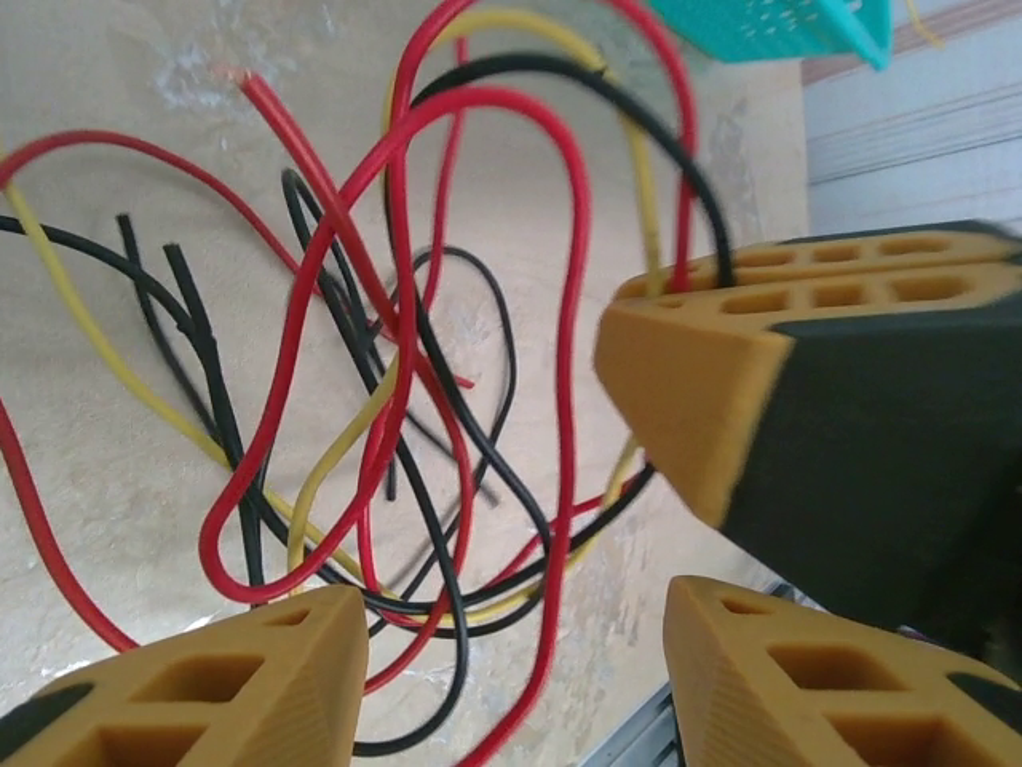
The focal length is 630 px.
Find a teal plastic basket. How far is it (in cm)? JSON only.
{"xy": [736, 31], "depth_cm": 38.6}
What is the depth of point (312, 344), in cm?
21.3
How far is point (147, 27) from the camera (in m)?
0.176
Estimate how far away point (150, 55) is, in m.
0.177
